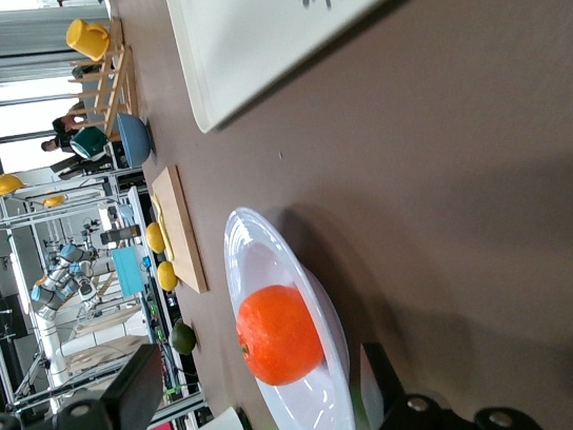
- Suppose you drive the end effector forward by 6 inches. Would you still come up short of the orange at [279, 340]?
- No
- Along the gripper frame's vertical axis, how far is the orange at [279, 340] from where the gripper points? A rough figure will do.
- Down 2 inches
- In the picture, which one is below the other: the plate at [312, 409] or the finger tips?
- The plate at [312, 409]
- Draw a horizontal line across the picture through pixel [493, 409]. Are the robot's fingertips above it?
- Yes
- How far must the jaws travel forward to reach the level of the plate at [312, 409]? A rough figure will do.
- About 6 inches
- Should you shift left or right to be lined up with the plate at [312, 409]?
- Right
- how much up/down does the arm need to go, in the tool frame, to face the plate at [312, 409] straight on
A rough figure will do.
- Down 5 inches
